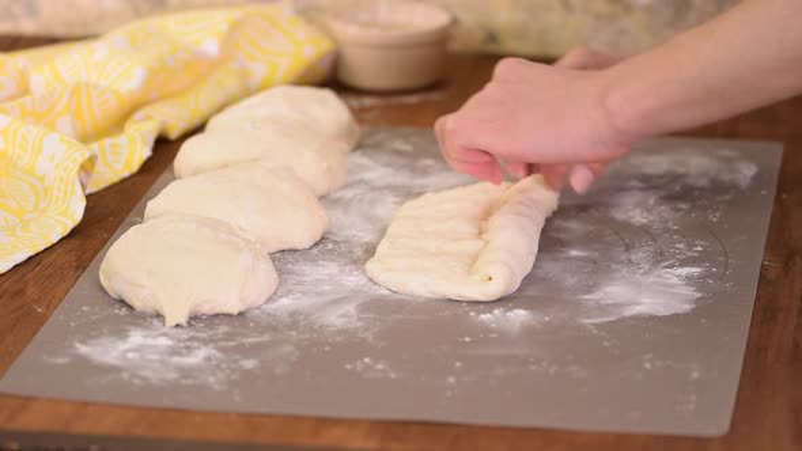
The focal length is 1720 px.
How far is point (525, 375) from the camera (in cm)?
113.5
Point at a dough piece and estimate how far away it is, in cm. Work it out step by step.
Location: (464, 241)
Opposite edges: (369, 275), (556, 205)
Apparent size = sqrt((556 - 369)**2 + (275 - 205)**2) = 200 px
Real size ~ 15.0 cm
Depth = focal length * real size / apparent size = 1720 * 15.0 / 200 = 129.0 cm
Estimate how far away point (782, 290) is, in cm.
125.1
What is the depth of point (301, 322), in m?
1.201
